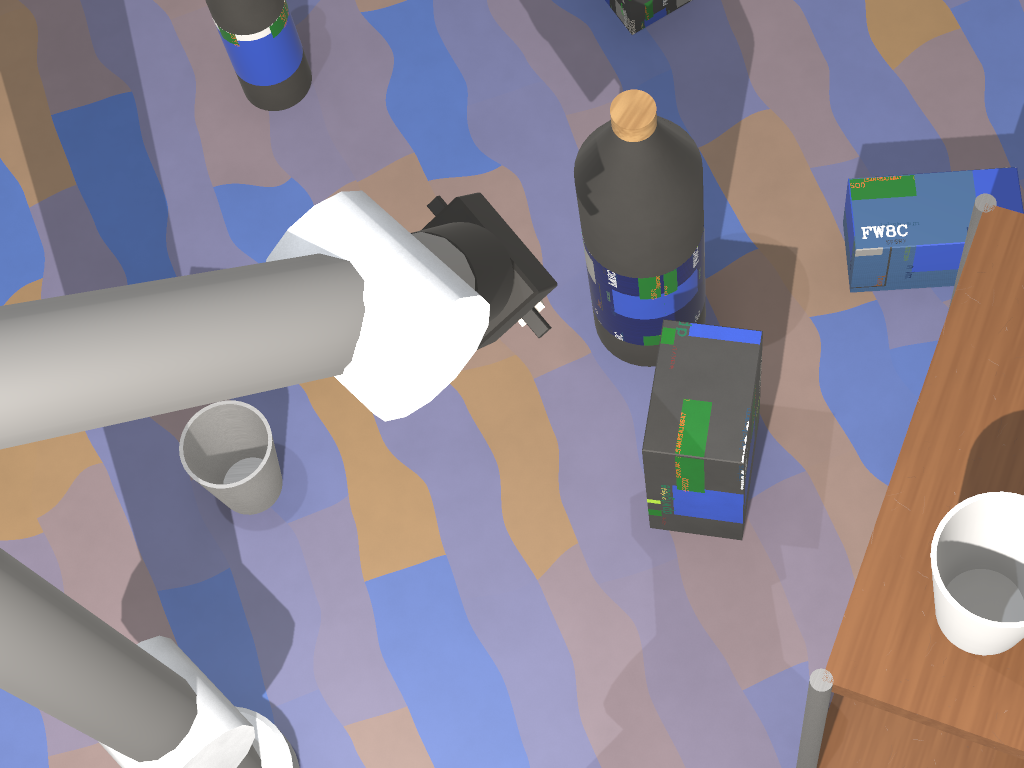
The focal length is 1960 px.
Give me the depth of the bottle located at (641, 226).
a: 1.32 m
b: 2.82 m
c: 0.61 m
a
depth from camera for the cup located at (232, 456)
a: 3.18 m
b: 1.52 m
b
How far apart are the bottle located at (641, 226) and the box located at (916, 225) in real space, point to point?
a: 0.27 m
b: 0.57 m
a
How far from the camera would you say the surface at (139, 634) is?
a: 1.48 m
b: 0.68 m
a
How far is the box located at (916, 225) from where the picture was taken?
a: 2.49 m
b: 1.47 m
b
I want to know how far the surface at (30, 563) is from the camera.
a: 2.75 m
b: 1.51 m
b
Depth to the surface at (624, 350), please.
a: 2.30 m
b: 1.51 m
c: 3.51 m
b
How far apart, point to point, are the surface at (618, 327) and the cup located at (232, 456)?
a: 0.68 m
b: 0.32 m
b
